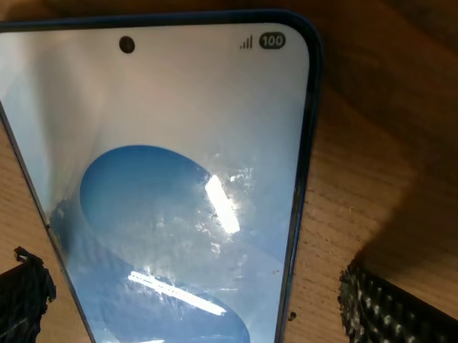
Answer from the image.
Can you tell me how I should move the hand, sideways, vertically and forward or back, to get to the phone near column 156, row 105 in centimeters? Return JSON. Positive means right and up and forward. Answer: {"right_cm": -0.8, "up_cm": 5.6, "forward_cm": -0.4}
